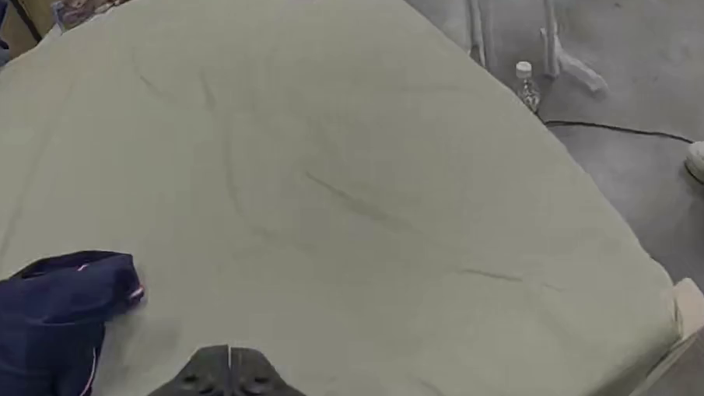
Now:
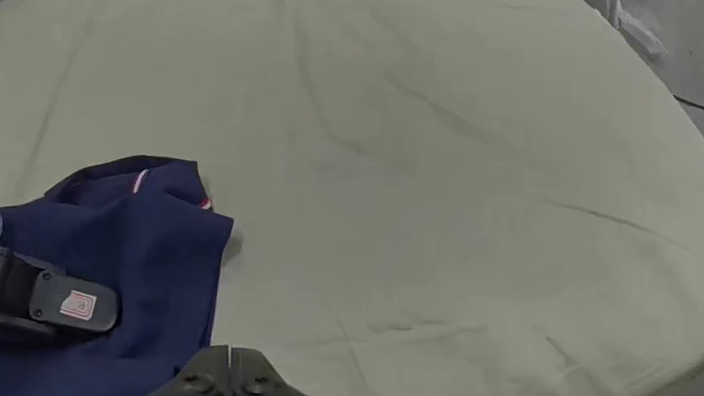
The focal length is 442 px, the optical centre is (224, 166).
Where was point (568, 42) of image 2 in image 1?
[467, 114]
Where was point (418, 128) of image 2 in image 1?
[322, 213]
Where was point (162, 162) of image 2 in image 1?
[103, 256]
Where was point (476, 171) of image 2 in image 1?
[371, 247]
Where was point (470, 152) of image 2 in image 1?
[366, 230]
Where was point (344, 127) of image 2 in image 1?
[260, 217]
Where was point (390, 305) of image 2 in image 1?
[293, 368]
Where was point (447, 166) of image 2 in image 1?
[345, 245]
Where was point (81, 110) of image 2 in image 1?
[43, 209]
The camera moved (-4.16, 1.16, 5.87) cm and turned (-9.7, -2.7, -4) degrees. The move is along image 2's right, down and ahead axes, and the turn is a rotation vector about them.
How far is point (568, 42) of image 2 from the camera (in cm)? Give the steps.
Match in image 1: (467, 114)
Lens distortion: too large to triangulate
Estimated depth ≈ 29.4 cm
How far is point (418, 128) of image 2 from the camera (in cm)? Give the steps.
Match in image 1: (322, 213)
Lens distortion: too large to triangulate
Estimated depth ≈ 29.7 cm
